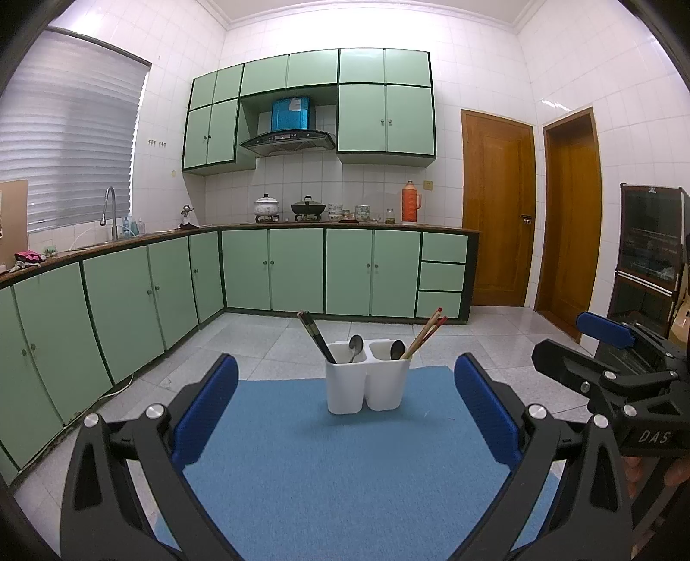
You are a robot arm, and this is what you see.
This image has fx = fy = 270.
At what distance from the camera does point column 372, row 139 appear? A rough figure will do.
From the viewpoint of this photo, point column 372, row 139 is 187 centimeters away.
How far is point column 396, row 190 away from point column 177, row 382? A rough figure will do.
From point column 396, row 190 to point column 177, row 382 it is 236 centimeters.
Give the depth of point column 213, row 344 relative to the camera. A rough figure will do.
The camera is separated from point column 213, row 344 by 168 centimeters.
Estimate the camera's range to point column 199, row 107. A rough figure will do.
The distance between the lens and point column 199, row 107 is 189 centimeters.
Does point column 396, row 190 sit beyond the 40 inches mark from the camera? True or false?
true
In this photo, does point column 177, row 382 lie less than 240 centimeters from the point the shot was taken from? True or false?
true
